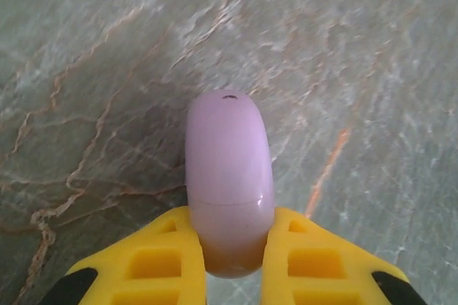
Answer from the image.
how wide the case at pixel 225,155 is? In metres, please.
Around 0.019 m across.
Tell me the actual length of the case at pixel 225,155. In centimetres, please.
4.4 cm end to end.
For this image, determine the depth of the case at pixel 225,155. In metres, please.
0.074 m or so.
